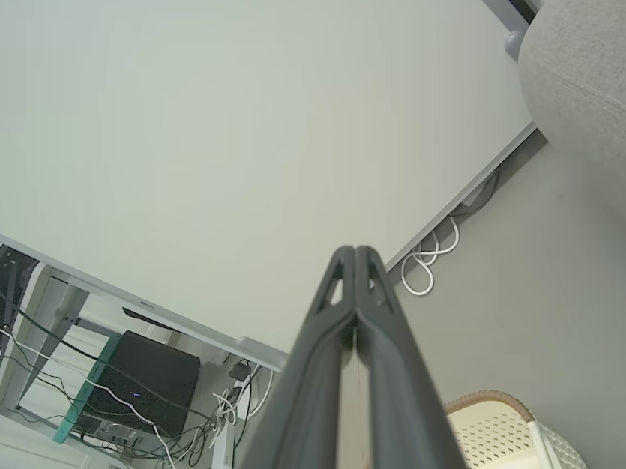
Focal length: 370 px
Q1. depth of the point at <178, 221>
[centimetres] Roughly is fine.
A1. 83

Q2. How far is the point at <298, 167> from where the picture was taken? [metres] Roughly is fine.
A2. 0.75

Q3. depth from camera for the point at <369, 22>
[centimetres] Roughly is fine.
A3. 60

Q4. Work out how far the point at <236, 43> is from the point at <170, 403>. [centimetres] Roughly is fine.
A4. 185

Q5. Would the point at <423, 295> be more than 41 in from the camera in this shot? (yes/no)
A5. No

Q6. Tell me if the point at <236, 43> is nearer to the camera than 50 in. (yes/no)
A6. Yes

